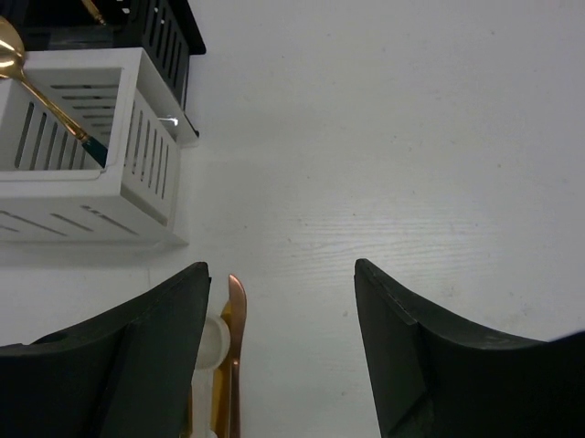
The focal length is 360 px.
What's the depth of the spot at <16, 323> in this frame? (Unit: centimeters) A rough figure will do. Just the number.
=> 32
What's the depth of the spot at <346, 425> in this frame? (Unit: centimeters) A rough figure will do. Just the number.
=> 29
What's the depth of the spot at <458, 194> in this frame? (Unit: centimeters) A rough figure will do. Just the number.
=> 34
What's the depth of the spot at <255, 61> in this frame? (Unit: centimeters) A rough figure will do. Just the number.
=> 38
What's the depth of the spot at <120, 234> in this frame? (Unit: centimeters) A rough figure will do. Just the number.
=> 30
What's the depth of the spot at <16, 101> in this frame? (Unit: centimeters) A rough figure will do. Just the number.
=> 24
